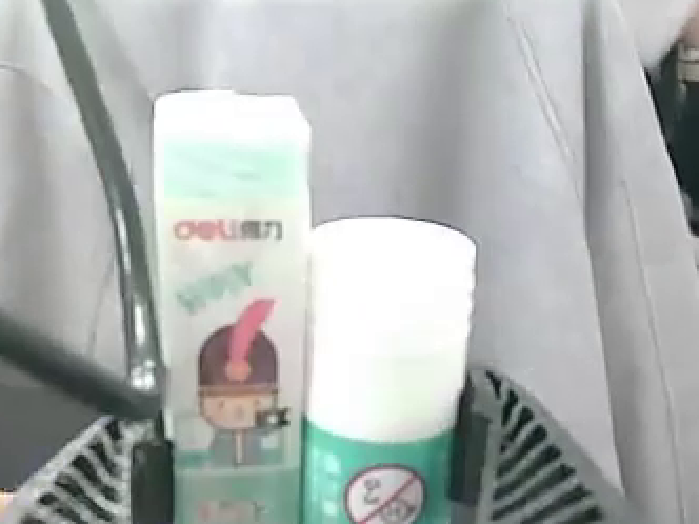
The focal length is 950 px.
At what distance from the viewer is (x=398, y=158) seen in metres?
0.577

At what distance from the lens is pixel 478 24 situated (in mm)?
541

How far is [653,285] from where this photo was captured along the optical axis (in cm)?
60.1

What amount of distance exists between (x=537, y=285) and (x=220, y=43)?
0.244m

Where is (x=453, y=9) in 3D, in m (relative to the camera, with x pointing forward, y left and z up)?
(0.540, -0.059, 0.144)

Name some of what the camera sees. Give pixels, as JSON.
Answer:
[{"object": "green-and-white glue stick", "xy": [377, 466]}, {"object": "small eraser box", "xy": [230, 339]}]

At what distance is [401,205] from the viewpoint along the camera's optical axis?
58.9 cm

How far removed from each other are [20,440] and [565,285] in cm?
32.3

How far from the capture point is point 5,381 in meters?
0.552

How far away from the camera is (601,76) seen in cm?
56.5

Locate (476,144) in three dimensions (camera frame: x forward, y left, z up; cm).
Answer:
(56.9, -7.6, 7.1)

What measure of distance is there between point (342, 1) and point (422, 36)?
51 mm

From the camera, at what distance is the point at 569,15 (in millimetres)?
545

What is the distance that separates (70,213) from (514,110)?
11.89 inches

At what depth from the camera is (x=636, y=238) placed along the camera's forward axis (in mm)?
592
